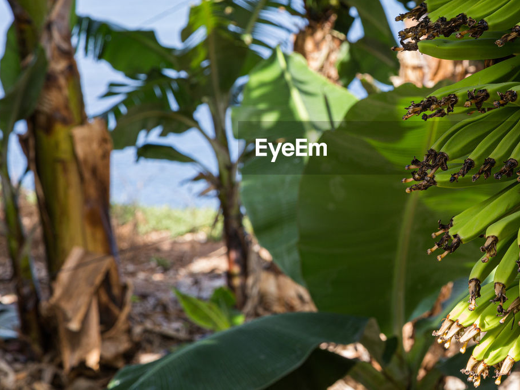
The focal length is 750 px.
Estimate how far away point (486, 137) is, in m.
0.895
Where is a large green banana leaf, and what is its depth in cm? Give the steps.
Position in the image: (253, 356)
Edges: (107, 387), (360, 337)
Span in the image = √((360 - 107)² + (387 - 337)²) = 258 px
Real span ≈ 56.6 cm
Depth = focal length × real span / span in the image = 750 × 56.6 / 258 = 164.5 cm
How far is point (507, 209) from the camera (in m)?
0.868
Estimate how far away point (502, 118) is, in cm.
90.5
